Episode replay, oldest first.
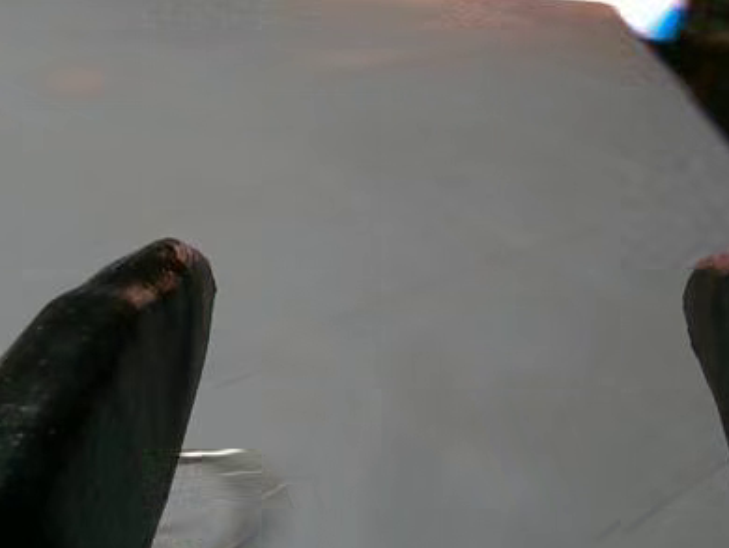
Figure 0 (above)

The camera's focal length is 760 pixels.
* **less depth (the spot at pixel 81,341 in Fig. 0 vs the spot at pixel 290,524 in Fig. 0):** The spot at pixel 81,341 in Fig. 0
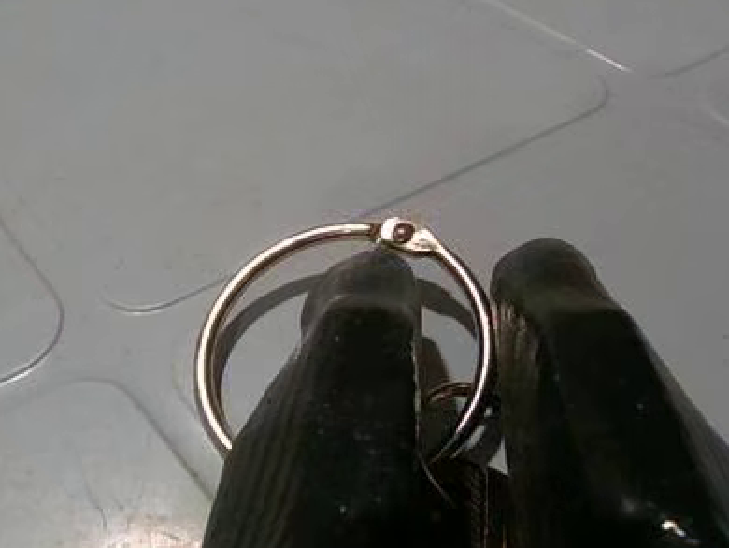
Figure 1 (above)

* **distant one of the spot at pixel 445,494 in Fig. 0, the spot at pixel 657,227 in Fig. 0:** The spot at pixel 657,227 in Fig. 0
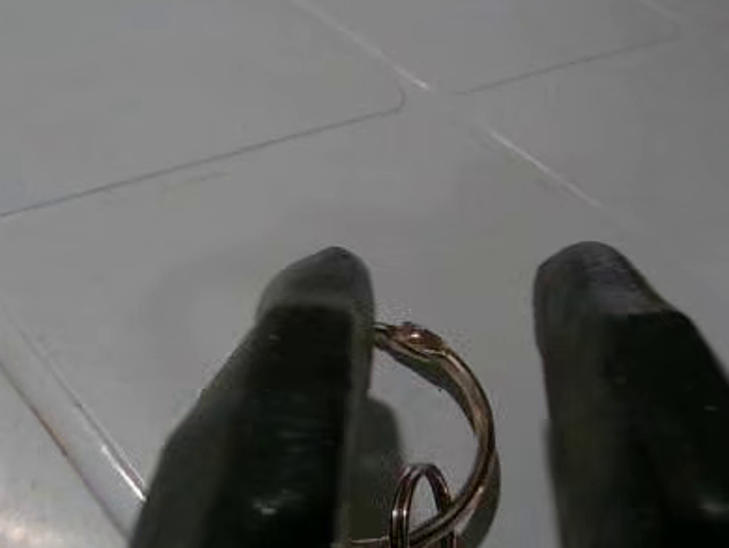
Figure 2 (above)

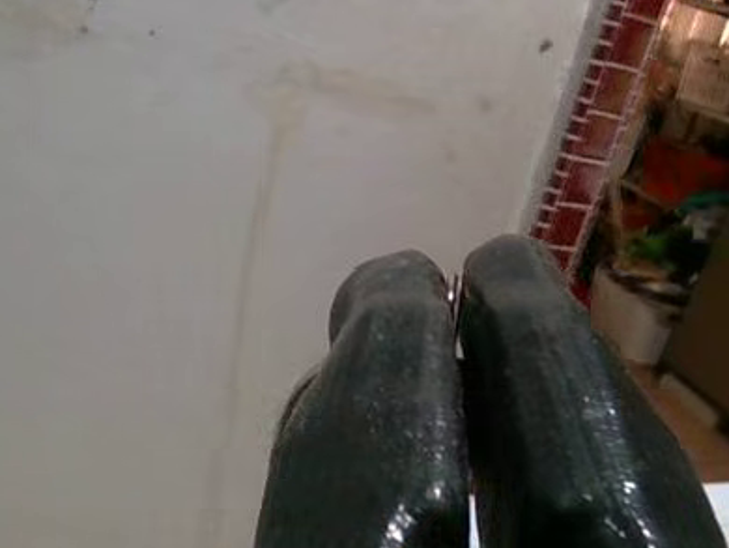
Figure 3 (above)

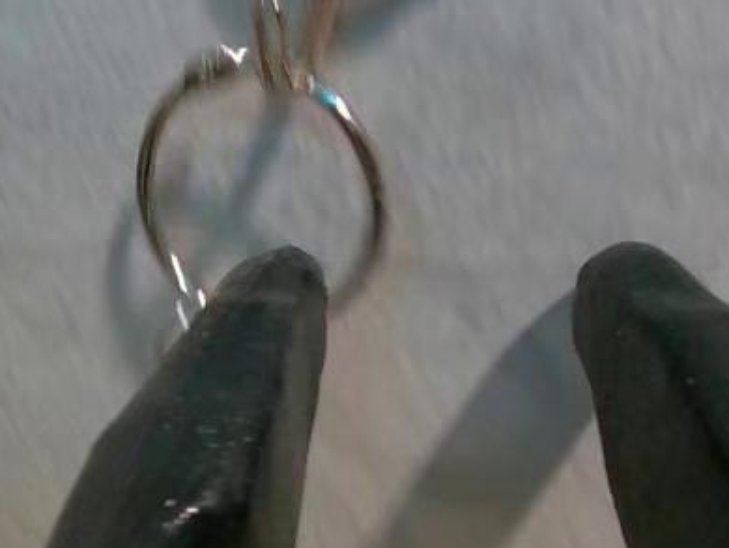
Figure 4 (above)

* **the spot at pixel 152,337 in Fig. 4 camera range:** 14 cm
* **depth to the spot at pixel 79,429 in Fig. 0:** 6 cm
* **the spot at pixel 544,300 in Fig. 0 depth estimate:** 33 cm
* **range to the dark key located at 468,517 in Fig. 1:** 9 cm
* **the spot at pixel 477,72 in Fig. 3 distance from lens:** 79 cm
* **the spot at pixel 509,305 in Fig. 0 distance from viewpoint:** 33 cm
